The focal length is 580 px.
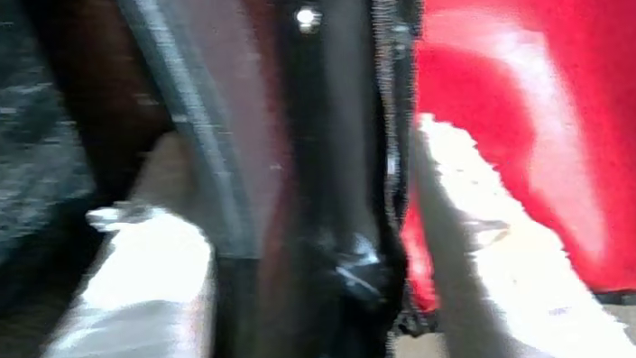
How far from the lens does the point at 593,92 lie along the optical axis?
0.21 m

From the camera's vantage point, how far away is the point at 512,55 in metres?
0.20

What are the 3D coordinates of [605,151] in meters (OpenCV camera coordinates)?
(0.104, -0.010, 0.223)

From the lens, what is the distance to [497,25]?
0.20 meters

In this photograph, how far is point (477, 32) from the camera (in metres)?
0.20

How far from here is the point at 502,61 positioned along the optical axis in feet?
0.68

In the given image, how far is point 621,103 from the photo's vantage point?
0.693 ft

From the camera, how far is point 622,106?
0.21 metres

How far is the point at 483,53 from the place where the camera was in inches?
8.08

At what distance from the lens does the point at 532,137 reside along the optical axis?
221 millimetres
